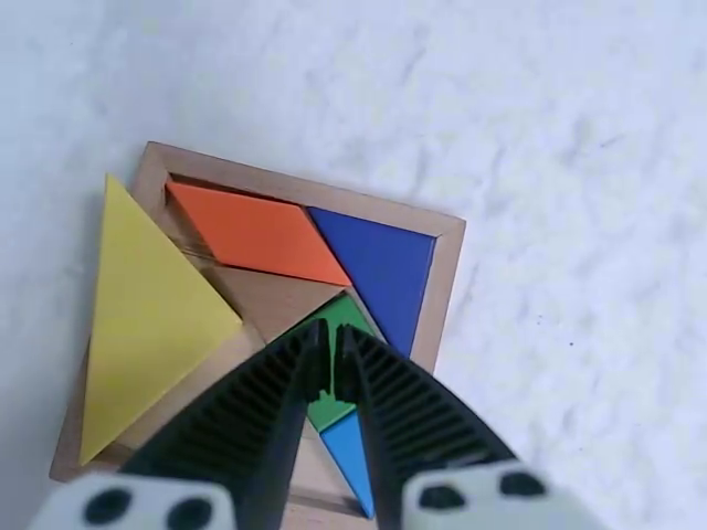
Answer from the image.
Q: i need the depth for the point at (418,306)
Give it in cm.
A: 18.5 cm.
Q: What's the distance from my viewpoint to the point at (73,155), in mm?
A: 194 mm.
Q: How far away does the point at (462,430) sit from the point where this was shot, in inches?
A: 3.6 in.
